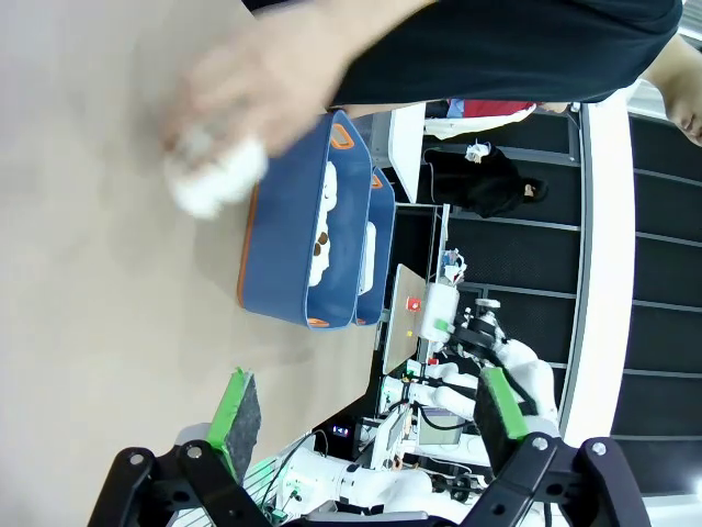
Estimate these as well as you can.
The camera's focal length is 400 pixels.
(1) From this vantage point, how far off is the bins seen at <291, 237>?
Solution: 0.45 meters
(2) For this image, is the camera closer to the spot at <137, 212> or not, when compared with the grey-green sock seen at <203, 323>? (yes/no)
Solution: not in view
(3) For the spot at <462, 190> and the spot at <585, 347>, which is farther from the camera?
Solution: the spot at <585, 347>
(4) Is the camera closer to the spot at <40, 143> than to the spot at <658, 446>? (yes/no)
Solution: yes
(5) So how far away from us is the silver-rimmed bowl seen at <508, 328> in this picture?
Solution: not in frame
